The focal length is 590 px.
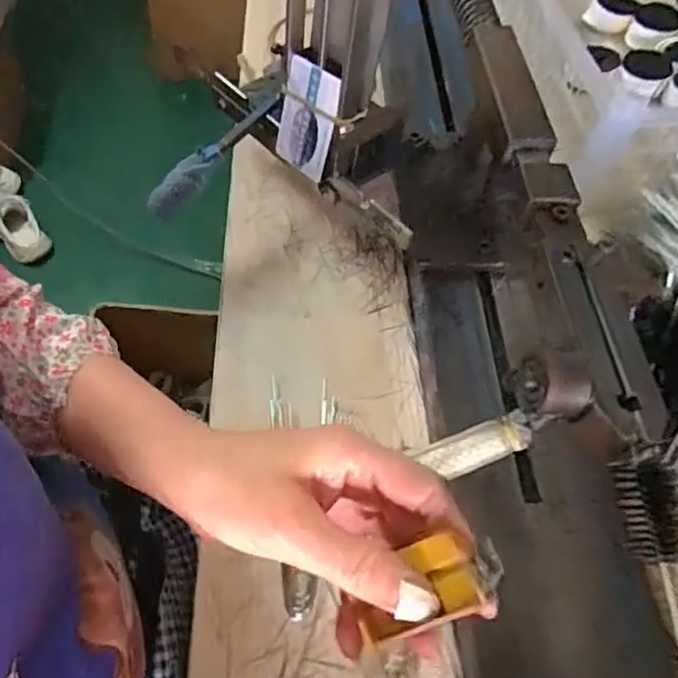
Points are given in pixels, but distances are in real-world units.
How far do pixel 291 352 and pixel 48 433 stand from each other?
8.35 inches

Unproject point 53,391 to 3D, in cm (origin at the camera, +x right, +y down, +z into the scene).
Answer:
(-15.5, 2.8, 29.8)

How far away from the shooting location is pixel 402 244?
468 mm

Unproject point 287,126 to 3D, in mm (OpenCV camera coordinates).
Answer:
(-45, -172, 461)

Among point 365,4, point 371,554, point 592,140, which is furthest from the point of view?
point 592,140

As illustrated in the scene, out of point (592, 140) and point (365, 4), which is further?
point (592, 140)

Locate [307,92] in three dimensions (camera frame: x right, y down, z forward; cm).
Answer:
(-2.7, -18.7, 43.1)

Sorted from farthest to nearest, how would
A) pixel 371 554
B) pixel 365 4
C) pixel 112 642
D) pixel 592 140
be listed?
pixel 592 140 → pixel 365 4 → pixel 112 642 → pixel 371 554

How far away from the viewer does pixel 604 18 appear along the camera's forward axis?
27.85 inches

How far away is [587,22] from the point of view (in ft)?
2.361

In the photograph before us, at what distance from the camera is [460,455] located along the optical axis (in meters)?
0.317

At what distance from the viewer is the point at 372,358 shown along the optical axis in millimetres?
491

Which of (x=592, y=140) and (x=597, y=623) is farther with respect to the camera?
(x=592, y=140)

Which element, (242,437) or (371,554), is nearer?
(371,554)

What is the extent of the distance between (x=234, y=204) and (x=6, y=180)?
115.2 centimetres

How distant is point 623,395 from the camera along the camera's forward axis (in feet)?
1.022

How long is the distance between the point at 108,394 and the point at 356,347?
0.240m

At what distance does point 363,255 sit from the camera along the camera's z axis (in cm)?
53.8

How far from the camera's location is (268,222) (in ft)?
1.809

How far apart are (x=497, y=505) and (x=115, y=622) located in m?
0.243

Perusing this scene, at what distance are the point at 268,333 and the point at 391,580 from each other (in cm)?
27.6

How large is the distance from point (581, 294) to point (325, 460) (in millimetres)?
167

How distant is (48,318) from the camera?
1.035 ft
